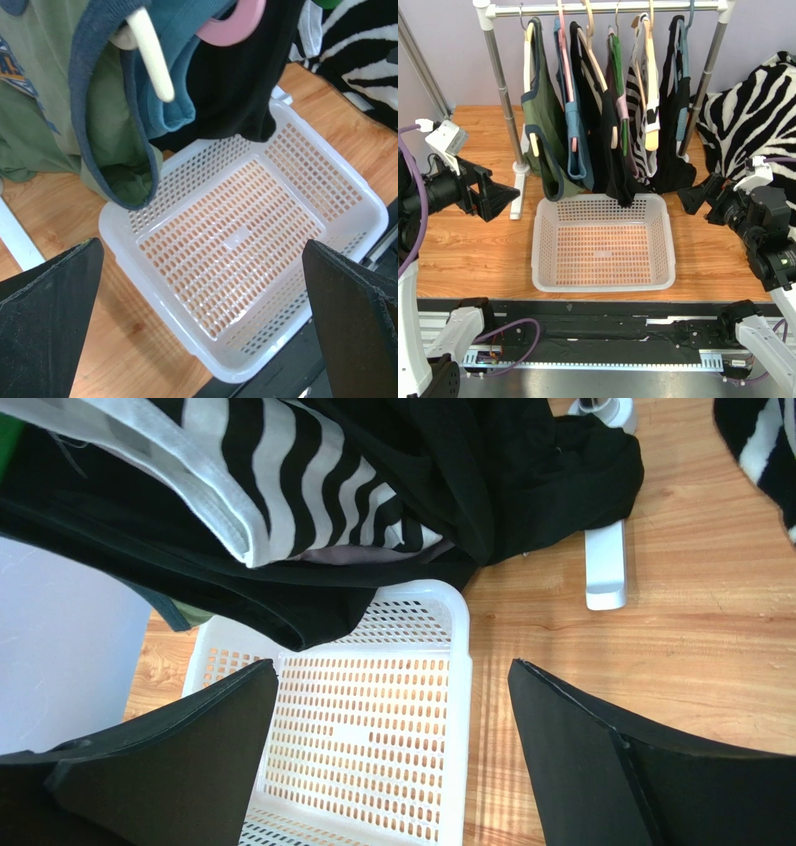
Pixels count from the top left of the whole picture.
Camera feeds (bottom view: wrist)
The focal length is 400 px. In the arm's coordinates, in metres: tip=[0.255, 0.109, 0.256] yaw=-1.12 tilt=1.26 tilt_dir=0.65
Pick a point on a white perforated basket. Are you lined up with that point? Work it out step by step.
White perforated basket: pixel (458, 678)
Going straight down, the gripper lands at: (543, 716)
Gap right in the image ≈ -0.034 m
Gap up in the image ≈ 0.021 m
Image right, in the arm's axes = (cos(yaw), sin(yaw)) = (cos(-1.12), sin(-1.12)) = (0.436, -0.900)
Image up, in the arm's axes = (-sin(yaw), cos(yaw)) = (0.900, 0.436)
Move = gap right × image right + gap up × image up = -0.034 × (0.436, -0.900) + 0.021 × (0.900, 0.436) = (0.004, 0.040) m
New position = tip + move = (0.255, 0.109) + (0.004, 0.040) = (0.259, 0.149) m
Distance to move = √(0.004² + 0.040²) = 0.040 m
Lined up (within 0.02 m)? 0.040 ≥ 0.02, so no
